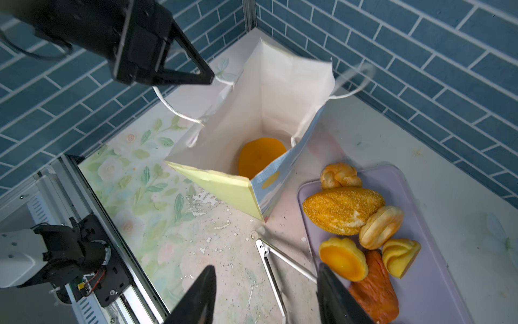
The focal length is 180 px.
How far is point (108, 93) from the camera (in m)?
0.512
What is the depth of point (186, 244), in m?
0.434
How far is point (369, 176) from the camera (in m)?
0.470
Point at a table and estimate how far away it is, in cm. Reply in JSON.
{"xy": [173, 238], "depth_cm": 43.9}
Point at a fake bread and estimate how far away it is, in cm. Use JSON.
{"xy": [342, 213], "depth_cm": 36.2}
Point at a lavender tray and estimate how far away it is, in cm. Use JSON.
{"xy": [437, 280], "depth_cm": 38.9}
